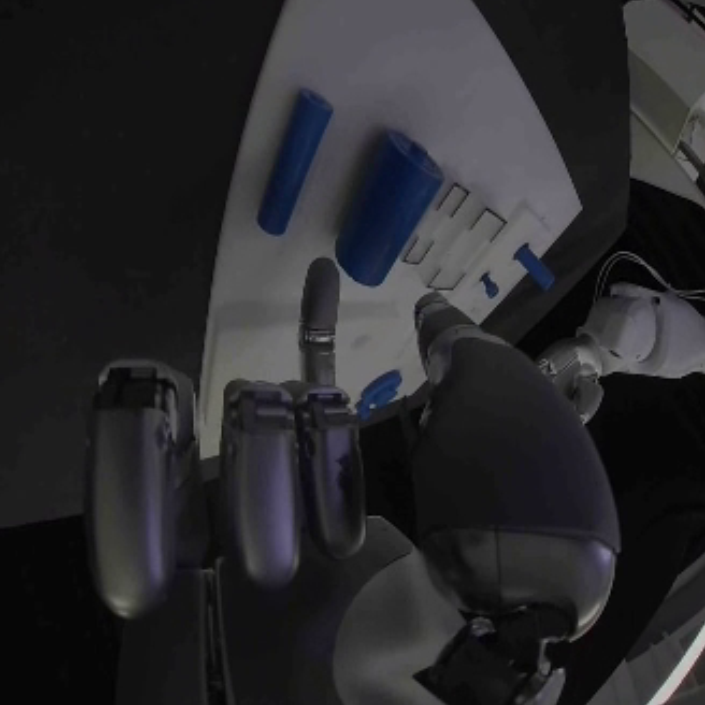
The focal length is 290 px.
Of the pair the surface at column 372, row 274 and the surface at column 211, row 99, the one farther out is the surface at column 372, row 274.
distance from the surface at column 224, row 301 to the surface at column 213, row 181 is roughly 6.0cm
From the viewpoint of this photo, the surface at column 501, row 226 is 19.3cm away.
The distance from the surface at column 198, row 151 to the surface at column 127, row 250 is 5.0cm.
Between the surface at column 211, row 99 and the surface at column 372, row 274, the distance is 9.6cm.
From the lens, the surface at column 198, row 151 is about 9.4cm away.
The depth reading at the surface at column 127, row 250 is 10.5cm.
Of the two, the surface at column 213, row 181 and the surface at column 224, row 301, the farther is the surface at column 224, row 301.
